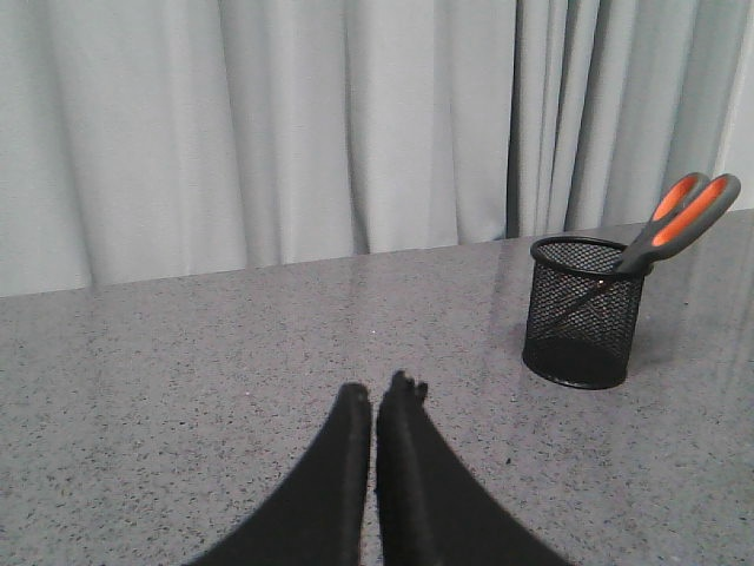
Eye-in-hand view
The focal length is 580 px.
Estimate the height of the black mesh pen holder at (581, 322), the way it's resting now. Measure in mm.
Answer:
98
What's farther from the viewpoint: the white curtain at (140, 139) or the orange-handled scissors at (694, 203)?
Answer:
white curtain
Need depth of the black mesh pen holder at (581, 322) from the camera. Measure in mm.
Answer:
443
